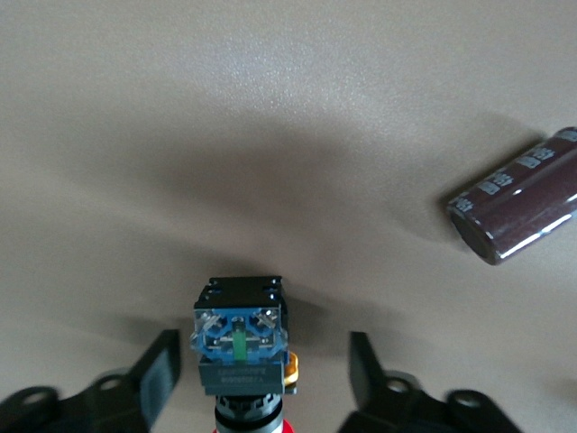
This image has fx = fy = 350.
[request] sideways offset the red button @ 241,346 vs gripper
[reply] Left by 8mm
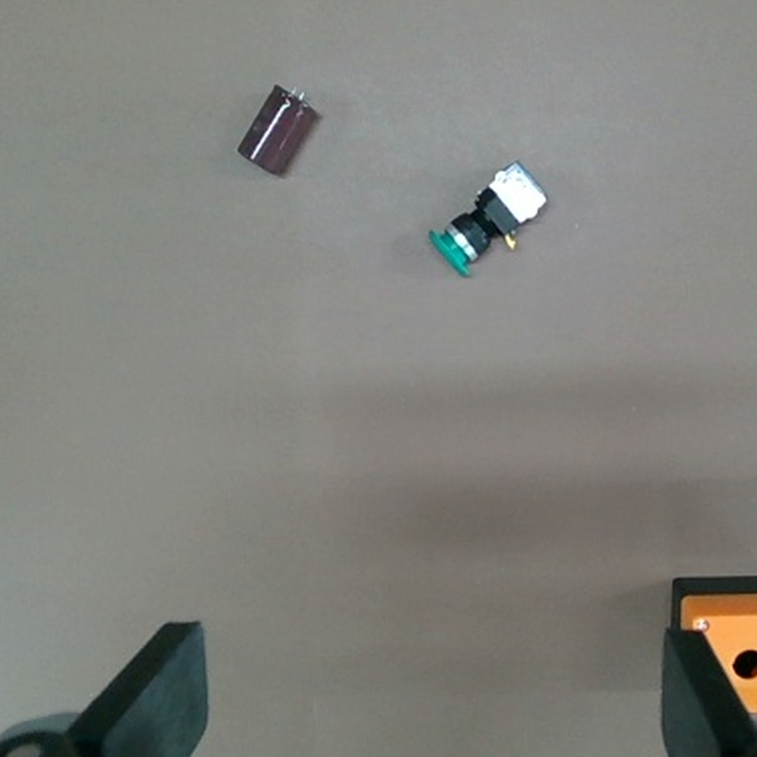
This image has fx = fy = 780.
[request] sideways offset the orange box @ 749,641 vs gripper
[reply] Right by 187mm
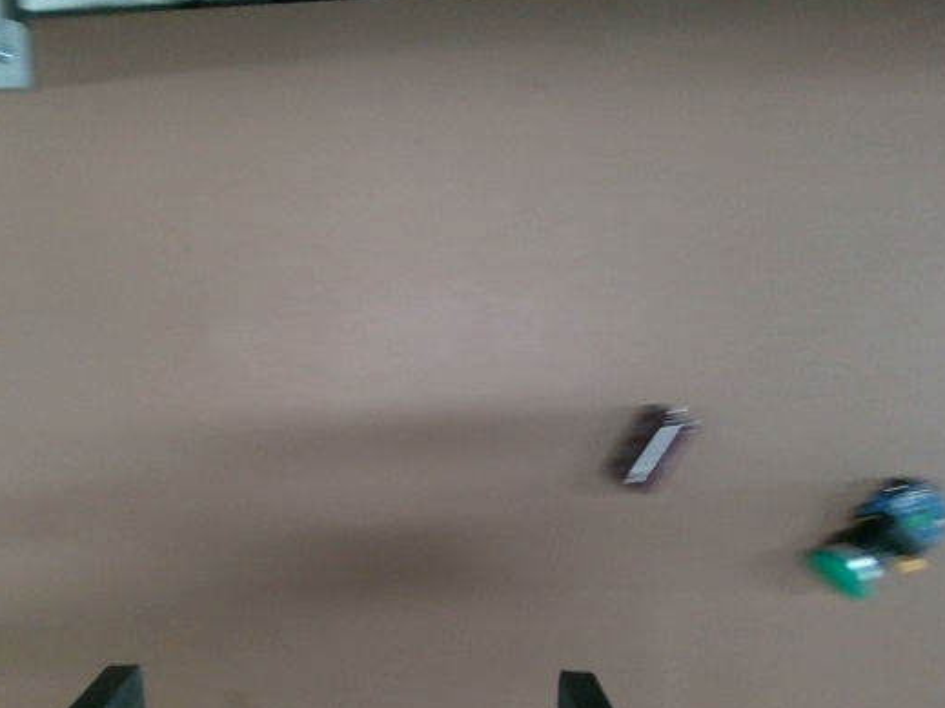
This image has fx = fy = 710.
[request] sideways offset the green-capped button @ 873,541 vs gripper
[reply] Right by 302mm
